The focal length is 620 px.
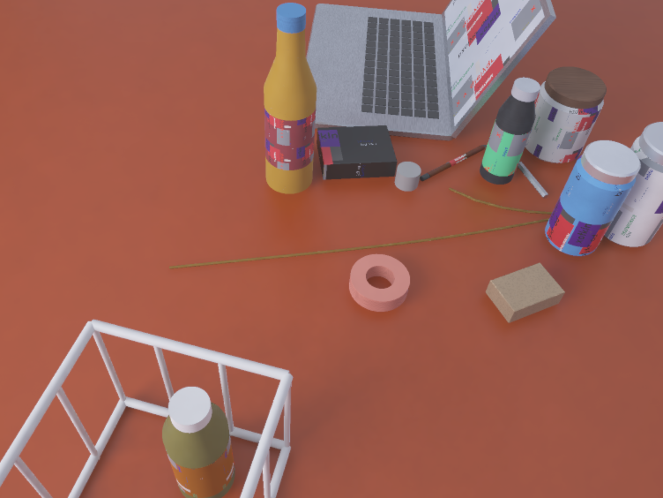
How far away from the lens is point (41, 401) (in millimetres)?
437

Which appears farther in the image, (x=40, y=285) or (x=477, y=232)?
(x=477, y=232)

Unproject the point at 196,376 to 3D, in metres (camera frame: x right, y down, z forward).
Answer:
(-0.133, 0.125, 0.610)

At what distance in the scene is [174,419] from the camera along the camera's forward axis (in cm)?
44.0

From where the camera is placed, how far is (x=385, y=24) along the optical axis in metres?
1.04

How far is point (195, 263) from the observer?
2.302ft

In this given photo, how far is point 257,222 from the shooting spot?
74.8cm

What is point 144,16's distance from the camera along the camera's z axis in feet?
3.40

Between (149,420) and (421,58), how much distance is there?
68.6cm

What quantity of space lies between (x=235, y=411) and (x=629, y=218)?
49.3 cm

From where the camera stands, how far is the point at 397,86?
926 mm

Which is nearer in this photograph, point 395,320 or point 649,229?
point 395,320

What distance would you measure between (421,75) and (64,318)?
0.61 m

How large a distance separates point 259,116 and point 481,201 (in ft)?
1.09

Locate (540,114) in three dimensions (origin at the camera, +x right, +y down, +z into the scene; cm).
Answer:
(27.3, -17.6, 81.5)

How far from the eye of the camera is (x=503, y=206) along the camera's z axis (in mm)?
792

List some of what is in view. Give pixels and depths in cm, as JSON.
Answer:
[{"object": "jar", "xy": [592, 197], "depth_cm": 66.9}, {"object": "bottle", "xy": [198, 446], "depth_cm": 45.8}, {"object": "pen", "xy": [452, 162], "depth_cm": 83.0}]

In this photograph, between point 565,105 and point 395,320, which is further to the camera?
point 565,105
